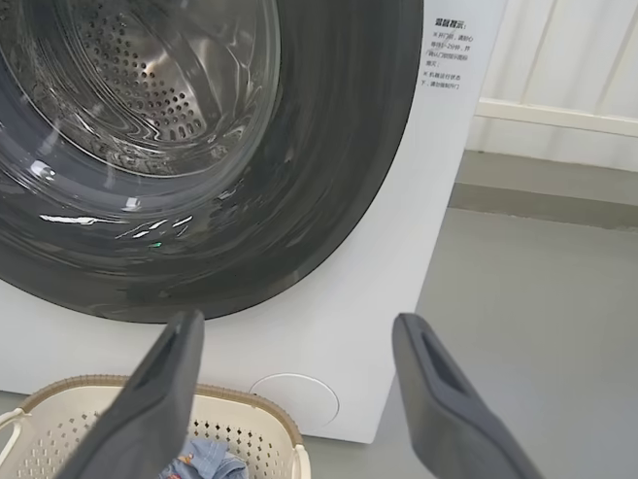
Compute the depth of point [49, 157] in camera coordinates.
Answer:
420 mm
Compute the depth of the door at [361, 93] in camera coordinates.
Answer:
325 mm
Compute the depth of point [228, 348] in camera coordinates.
Answer:
503 mm
Compute the depth of point [403, 192] in camera coordinates.
Answer:
400 mm
Compute the depth of point [178, 259] in camera coordinates.
Answer:
404 mm
Compute the depth of point [202, 33] in camera coordinates.
Answer:
390 mm
distance from camera to point [52, 263]?
Answer:
416 mm
How far from point [52, 263] is the door at [361, 93]?
Answer:
307 mm
